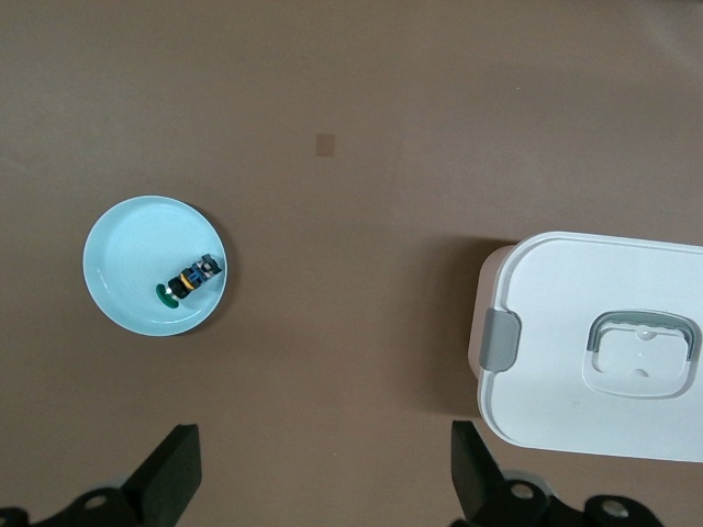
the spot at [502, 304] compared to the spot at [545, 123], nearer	The spot at [502, 304]
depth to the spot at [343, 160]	22.0 in
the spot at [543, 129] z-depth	22.2 in
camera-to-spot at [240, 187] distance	22.0 in
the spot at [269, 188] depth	22.0 in
